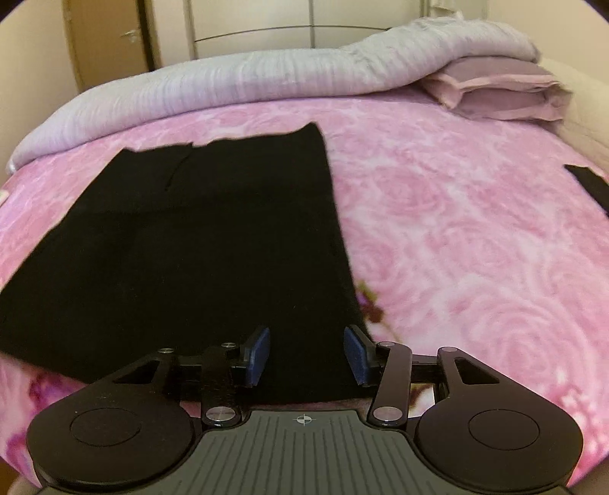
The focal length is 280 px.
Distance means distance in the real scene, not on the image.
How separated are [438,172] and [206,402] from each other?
410 mm

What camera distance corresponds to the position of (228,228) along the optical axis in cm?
25.3

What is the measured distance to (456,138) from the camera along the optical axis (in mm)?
475

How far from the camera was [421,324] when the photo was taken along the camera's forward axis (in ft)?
0.62

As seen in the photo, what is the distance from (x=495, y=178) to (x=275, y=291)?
0.39m

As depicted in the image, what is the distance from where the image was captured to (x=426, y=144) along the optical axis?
44.6 cm

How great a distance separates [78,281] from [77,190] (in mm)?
359

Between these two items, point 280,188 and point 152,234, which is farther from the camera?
point 280,188

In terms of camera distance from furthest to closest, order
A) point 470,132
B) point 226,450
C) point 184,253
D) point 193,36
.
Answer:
point 193,36
point 470,132
point 184,253
point 226,450

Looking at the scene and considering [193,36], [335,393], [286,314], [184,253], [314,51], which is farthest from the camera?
[193,36]

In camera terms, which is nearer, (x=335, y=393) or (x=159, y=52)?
(x=335, y=393)

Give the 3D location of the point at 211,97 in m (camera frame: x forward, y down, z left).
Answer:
(0.636, -0.447, 0.246)

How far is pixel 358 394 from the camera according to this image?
134 mm

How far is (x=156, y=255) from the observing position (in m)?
0.23

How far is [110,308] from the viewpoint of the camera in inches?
7.54

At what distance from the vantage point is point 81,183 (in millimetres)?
446

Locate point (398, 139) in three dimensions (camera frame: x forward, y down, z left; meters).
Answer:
(0.457, -0.224, -0.173)

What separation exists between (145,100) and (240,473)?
0.89m

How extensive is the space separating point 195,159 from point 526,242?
481mm

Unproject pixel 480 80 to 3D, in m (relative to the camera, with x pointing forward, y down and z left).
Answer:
(0.523, -0.487, -0.472)

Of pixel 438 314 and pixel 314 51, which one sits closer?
pixel 438 314

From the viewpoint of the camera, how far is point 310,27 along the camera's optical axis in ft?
5.04

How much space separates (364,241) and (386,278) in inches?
1.93
